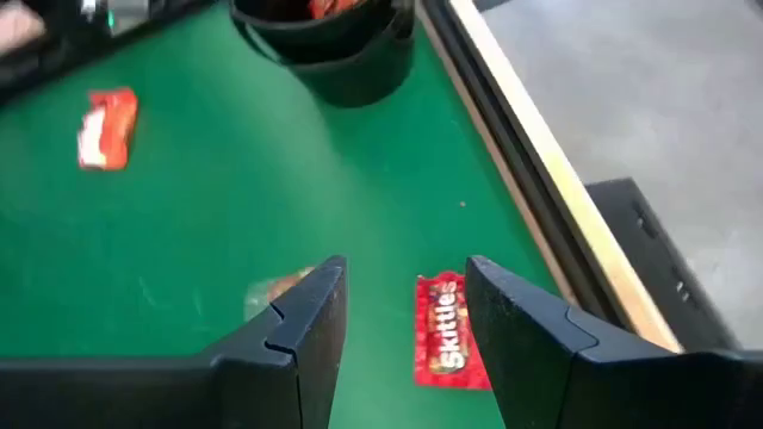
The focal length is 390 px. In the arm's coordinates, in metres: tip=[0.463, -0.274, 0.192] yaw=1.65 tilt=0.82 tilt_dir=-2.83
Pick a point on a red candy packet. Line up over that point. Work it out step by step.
Red candy packet: pixel (448, 367)
Going straight down, the gripper lands at: (456, 343)
Error right in the picture ~ -0.006 m
Error up in the picture ~ -0.016 m
Picture right, in the arm's axes = (cos(yaw), sin(yaw)) = (cos(1.65), sin(1.65)) = (-0.079, 0.997)
Picture up, in the arm's axes = (-sin(yaw), cos(yaw)) = (-0.997, -0.079)
Move = error right * picture right + error up * picture up = -0.006 * (-0.079, 0.997) + (-0.016) * (-0.997, -0.079) = (0.016, -0.005) m
Target = tip + move = (0.463, -0.274) + (0.016, -0.005) = (0.479, -0.279) m
Length of the move = sqrt(0.016**2 + (-0.005)**2) = 0.017 m
Lined up before the move (within 0.02 m)? 0.017 < 0.02, so yes
